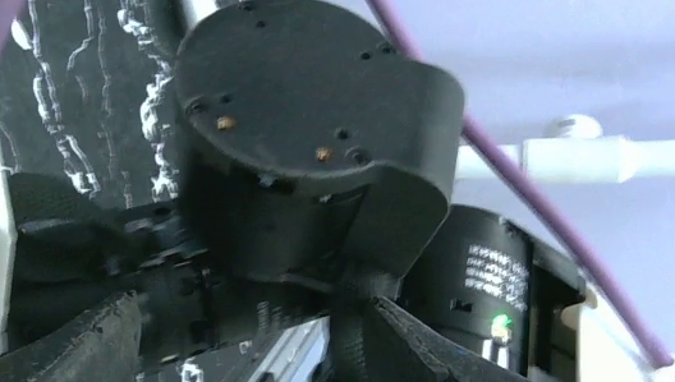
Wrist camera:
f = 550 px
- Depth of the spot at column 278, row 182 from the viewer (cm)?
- 11.9 centimetres
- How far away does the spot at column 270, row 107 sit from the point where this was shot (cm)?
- 12.2 centimetres
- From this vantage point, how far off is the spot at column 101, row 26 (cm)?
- 37.5 centimetres
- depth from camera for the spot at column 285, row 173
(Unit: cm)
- 11.6 centimetres
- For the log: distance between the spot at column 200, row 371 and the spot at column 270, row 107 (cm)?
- 41.9 centimetres
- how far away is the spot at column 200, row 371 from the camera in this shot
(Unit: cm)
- 48.2 centimetres
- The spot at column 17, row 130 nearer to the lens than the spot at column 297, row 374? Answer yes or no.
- Yes
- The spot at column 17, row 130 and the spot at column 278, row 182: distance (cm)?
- 25.7 centimetres
